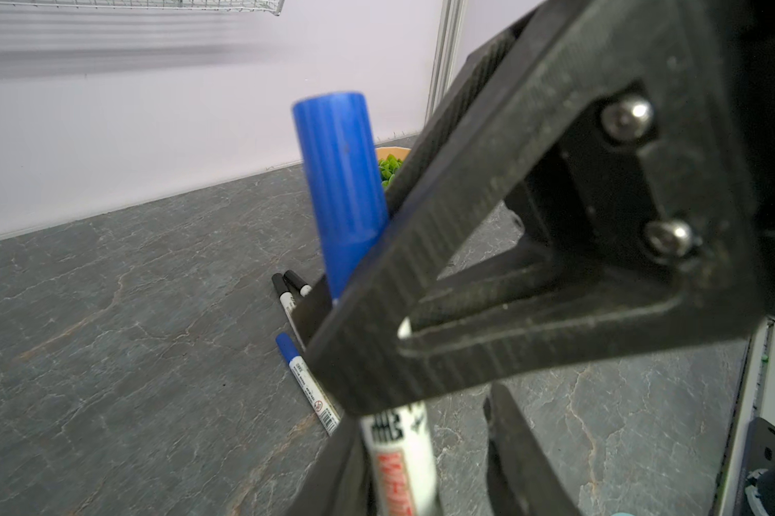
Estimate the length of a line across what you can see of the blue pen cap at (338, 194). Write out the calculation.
Real span ≈ 1.3 cm
Opposite edges: (312, 200), (381, 186)
Span in the image = √((381 − 312)² + (200 − 186)²) = 70 px
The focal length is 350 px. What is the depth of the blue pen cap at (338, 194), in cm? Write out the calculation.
Distance from the camera = focal length × real span ÷ span in the image = 350 × 1.3 ÷ 70 = 6.5 cm
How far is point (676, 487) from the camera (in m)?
0.329
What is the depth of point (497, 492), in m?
0.065
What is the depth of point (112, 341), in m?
0.349
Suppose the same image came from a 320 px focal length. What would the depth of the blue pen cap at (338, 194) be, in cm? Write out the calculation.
Distance from the camera = focal length × real span ÷ span in the image = 320 × 1.3 ÷ 70 = 5.9 cm
